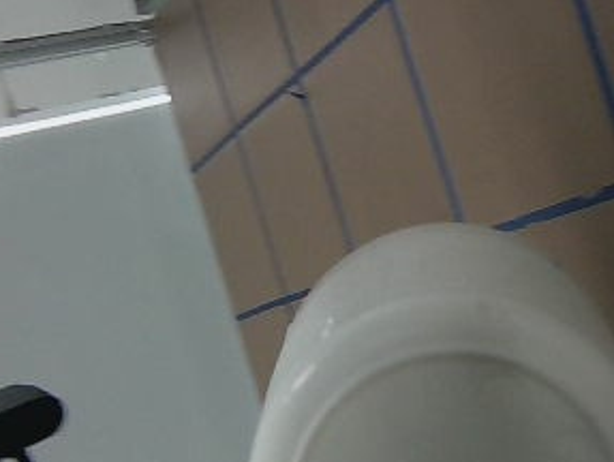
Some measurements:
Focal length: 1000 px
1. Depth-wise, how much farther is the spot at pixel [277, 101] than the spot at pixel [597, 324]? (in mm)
1056
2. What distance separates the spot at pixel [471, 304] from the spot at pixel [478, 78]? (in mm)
707
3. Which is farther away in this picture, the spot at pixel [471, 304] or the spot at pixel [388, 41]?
spot at pixel [388, 41]
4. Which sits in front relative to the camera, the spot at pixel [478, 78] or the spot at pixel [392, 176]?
spot at pixel [478, 78]
